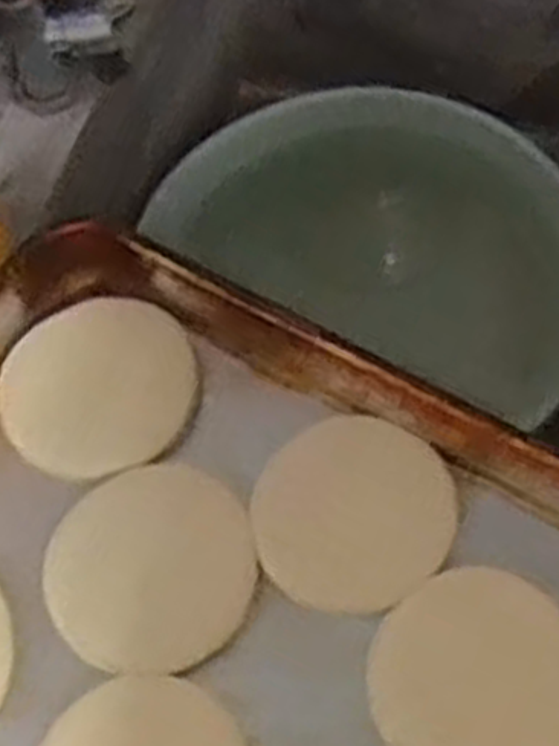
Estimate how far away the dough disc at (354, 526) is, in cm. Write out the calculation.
Endpoints: (248, 512), (458, 512)
True span ≈ 10.6 cm
Apparent span = 458 − 248 = 210 px
Focal length ≈ 1150 px
Distance from the camera = focal length × true span / apparent span = 1150 × 10.6 / 210 = 58.0 cm
